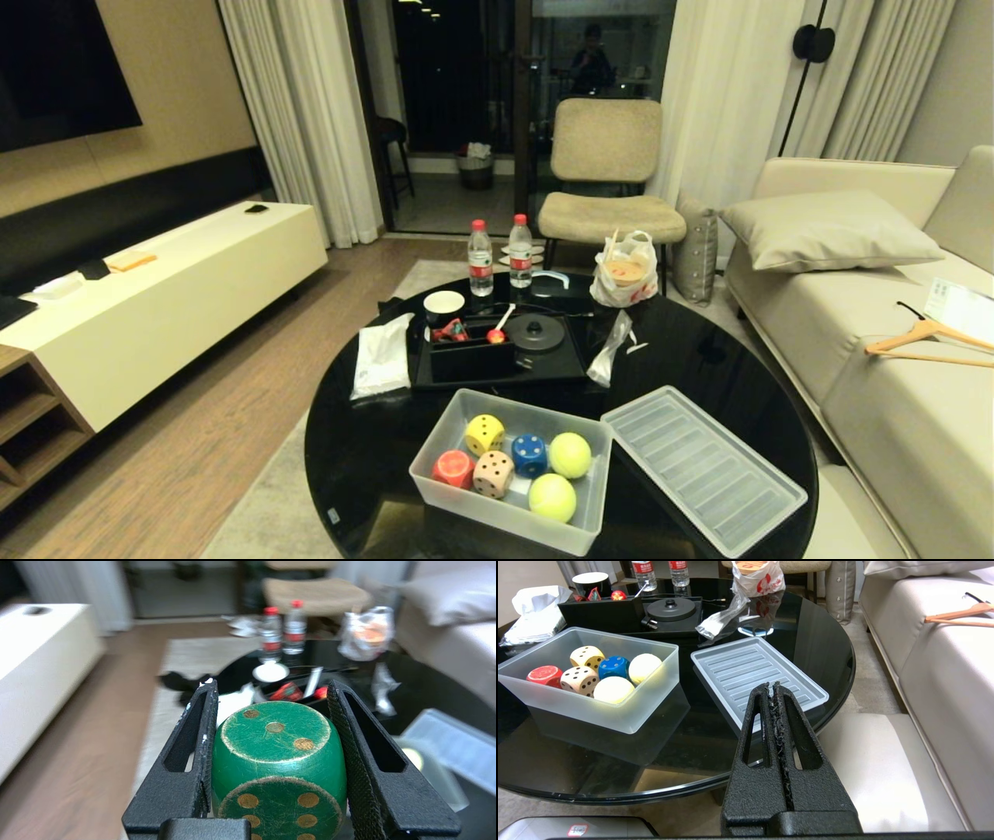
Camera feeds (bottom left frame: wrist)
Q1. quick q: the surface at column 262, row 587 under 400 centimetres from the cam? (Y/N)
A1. Y

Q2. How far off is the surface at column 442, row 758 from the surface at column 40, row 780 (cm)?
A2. 148.7 centimetres

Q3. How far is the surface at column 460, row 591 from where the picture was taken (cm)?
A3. 122.9 centimetres

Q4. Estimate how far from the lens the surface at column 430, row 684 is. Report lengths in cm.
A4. 91.9 centimetres

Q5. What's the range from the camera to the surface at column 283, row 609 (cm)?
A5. 162.1 centimetres

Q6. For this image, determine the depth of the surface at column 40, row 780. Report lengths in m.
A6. 1.152 metres

